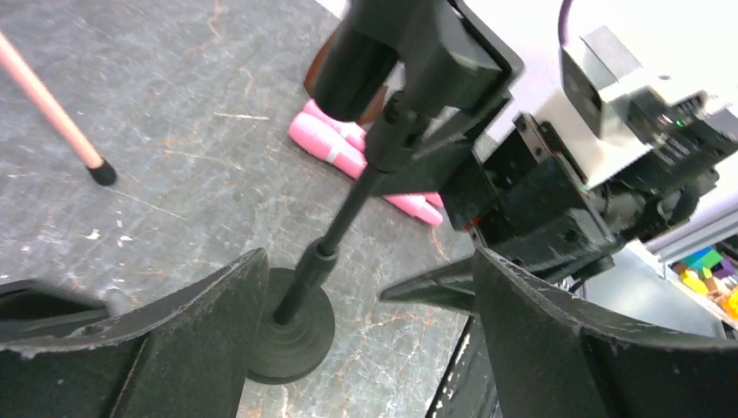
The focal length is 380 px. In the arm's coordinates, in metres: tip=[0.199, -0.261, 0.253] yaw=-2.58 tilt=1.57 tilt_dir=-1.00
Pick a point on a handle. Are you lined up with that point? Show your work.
Handle: pixel (65, 120)
Spot straight below the gripper: (264, 398)
Error right in the image: about -0.210 m
Error up in the image: about 0.175 m
Image right, in the arm's axes = (cos(yaw), sin(yaw)) = (cos(-2.58), sin(-2.58)) = (-0.846, -0.533)
Image up, in the arm's axes = (-sin(yaw), cos(yaw)) = (0.533, -0.846)
Move = error right * image right + error up * image up = -0.210 * (-0.846, -0.533) + 0.175 * (0.533, -0.846) = (0.271, -0.036) m
Goal = tip + move = (0.199, -0.261) + (0.271, -0.036) = (0.470, -0.297) m
Distance to move = sqrt(0.271^2 + (-0.036)^2) = 0.273 m
Lined up (within 0.02 m)? 0.273 >= 0.02, so no
